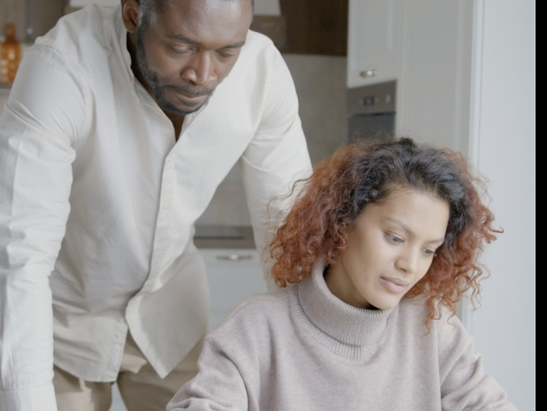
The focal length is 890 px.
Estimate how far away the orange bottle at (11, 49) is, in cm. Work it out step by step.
Edge pixels: (11, 23), (8, 83)
Actual size ~ 16.9 cm
Size in pixels = sqrt((11 - 8)**2 + (83 - 23)**2) = 60 px
Distance from the camera = focal length * actual size / size in pixels = 890 * 16.9 / 60 = 250.7 cm
